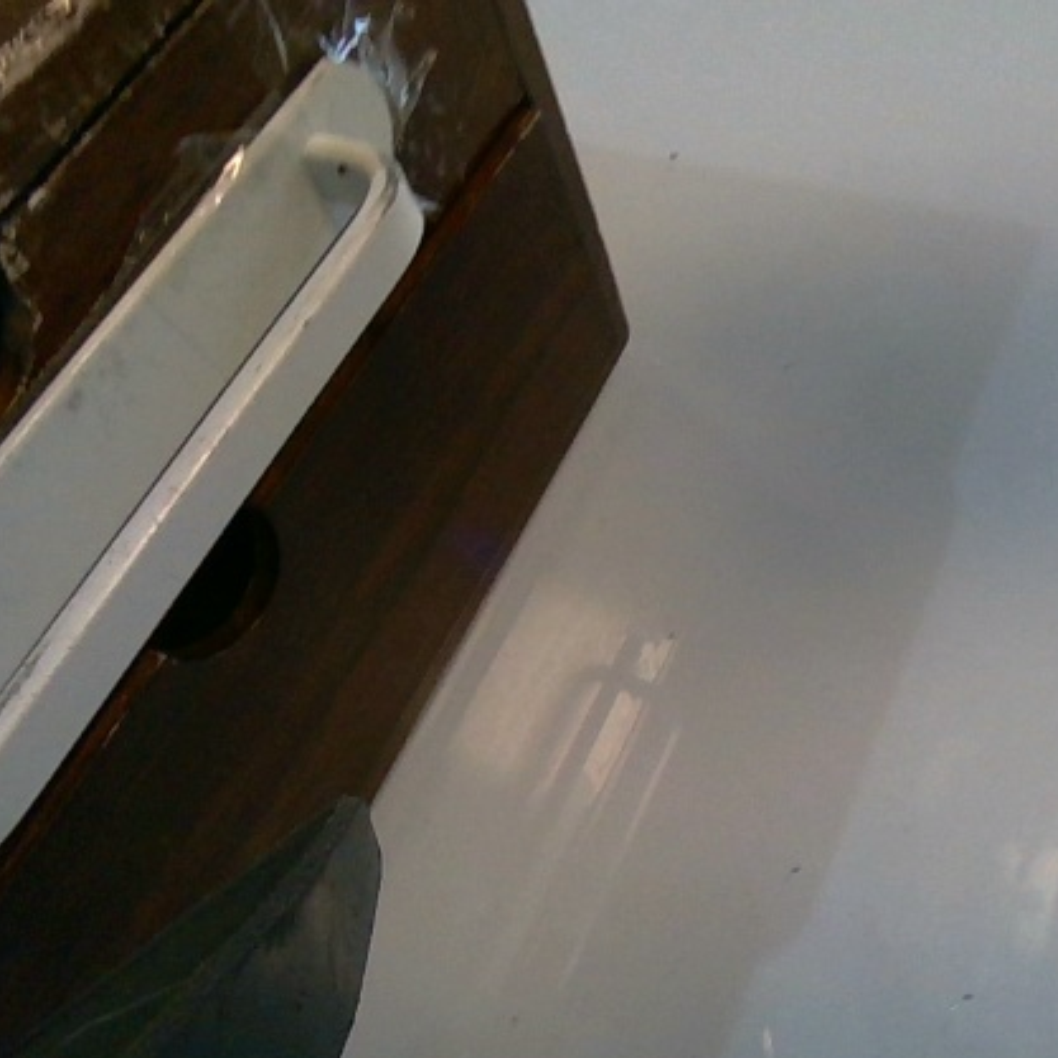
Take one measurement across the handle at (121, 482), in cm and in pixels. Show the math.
True size ≈ 3.9 cm
Opposite edges: (27, 416), (210, 544)
Apparent size = sqrt((210 - 27)^2 + (544 - 416)^2) = 223 px
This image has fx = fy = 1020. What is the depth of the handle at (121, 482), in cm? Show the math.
Distance = focal length * true size / apparent size = 1020 * 3.9 / 223 = 17.8 cm
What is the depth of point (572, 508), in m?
0.384
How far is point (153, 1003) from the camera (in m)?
0.070
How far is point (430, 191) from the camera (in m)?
0.259
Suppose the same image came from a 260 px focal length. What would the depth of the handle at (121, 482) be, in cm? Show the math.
Distance = focal length * true size / apparent size = 260 * 3.9 / 223 = 4.5 cm
